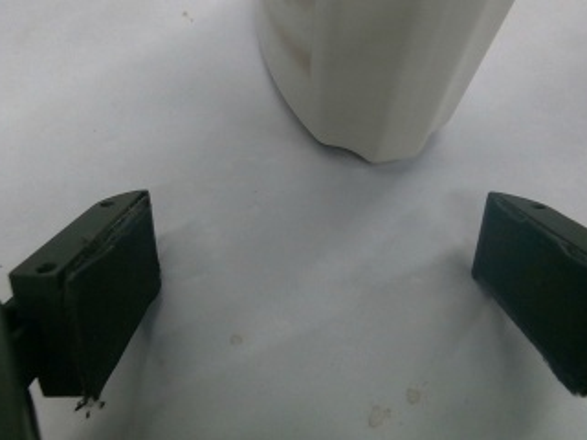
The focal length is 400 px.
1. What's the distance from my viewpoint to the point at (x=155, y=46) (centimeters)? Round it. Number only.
14
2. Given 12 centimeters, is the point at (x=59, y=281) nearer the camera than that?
yes
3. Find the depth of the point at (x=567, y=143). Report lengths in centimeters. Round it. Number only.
12
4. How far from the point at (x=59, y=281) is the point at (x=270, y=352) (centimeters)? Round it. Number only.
5
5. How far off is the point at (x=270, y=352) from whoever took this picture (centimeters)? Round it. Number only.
10
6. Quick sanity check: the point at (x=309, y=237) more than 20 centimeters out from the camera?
no
